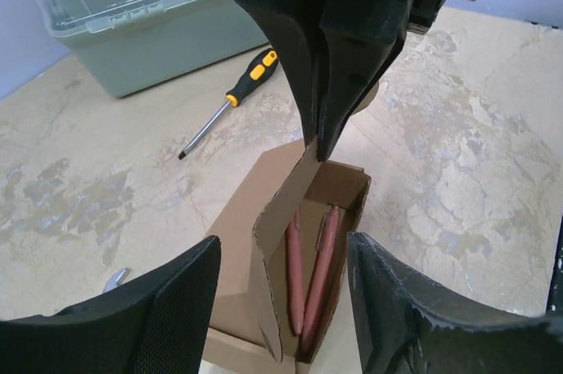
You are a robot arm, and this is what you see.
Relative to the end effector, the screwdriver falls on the left.
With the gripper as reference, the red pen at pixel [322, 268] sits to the right.
